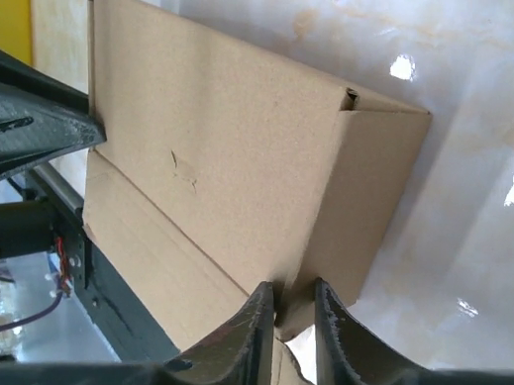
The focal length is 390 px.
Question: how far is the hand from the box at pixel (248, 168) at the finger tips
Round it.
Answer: 5 cm.

